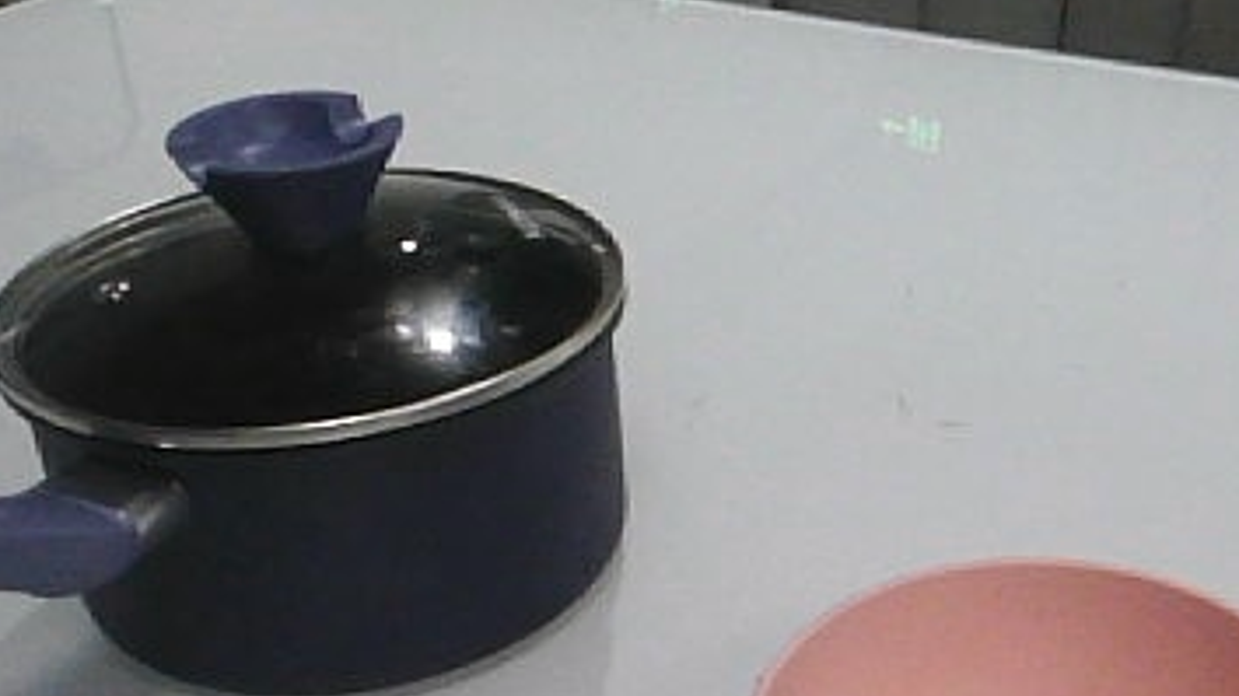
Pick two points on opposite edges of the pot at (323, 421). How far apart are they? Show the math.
Actual size ≈ 15.3 cm
Edge pixels: (197, 117), (197, 683)
Apparent size = 683 - 117 = 566 px
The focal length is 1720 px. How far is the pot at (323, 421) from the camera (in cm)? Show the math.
Depth = focal length * actual size / apparent size = 1720 * 15.3 / 566 = 46.5 cm
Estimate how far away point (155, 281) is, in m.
0.481
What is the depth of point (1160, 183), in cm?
79.1
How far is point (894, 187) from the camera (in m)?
0.787
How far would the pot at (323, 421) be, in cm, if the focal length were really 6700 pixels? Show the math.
Depth = focal length * actual size / apparent size = 6700 * 15.3 / 566 = 181.1 cm
